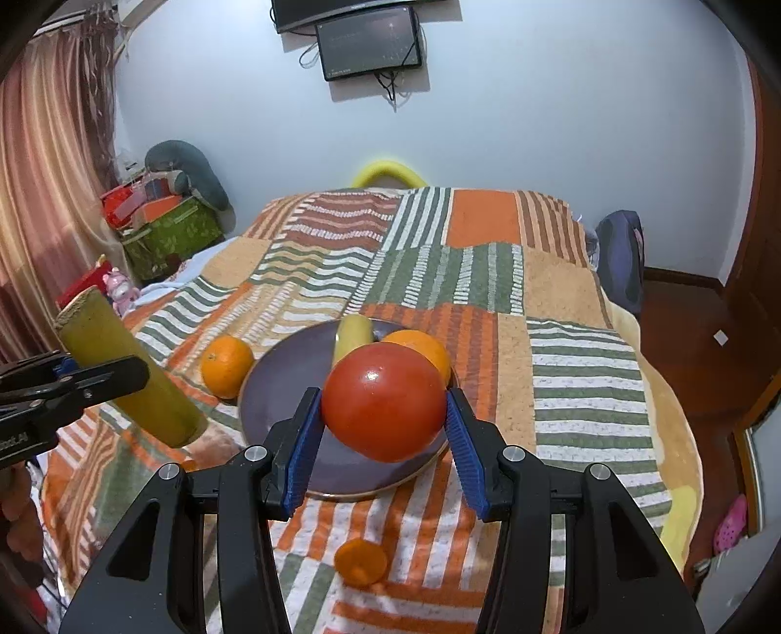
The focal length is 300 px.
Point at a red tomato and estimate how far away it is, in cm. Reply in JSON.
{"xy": [383, 397], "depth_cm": 9.8}
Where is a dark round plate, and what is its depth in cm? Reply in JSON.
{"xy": [297, 364], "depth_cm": 28.9}
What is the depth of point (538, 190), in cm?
108.3
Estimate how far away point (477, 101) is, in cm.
90.1
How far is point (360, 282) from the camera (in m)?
0.41
